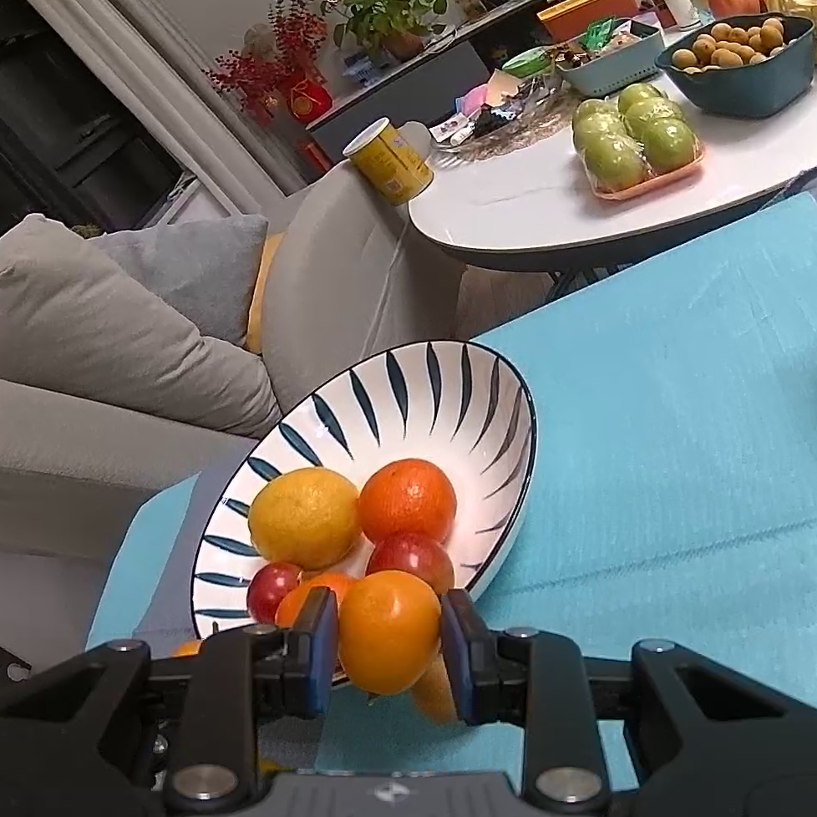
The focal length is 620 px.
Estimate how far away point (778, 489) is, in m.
0.180
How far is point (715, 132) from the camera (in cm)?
52.6
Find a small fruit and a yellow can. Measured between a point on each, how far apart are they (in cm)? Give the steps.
Small fruit: at (391, 609), depth ≈ 14.0 cm
Yellow can: at (378, 149), depth ≈ 82.0 cm
Gap across the image ≈ 47.1 cm
Depth gap = 82.0 - 14.0 = 68.0 cm
Distance = √(gap across the image² + depth gap²) = √(47.1² + 68.0²) = 82.7 cm
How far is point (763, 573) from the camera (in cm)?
16.7
